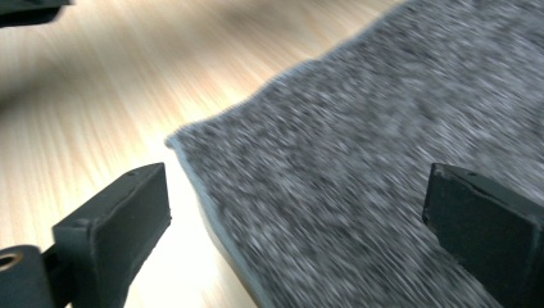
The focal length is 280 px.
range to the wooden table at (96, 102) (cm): 18.3
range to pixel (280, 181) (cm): 14.7
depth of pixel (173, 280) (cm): 12.7
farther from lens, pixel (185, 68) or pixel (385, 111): pixel (185, 68)
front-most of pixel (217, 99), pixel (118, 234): pixel (118, 234)
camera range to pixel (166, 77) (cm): 18.9
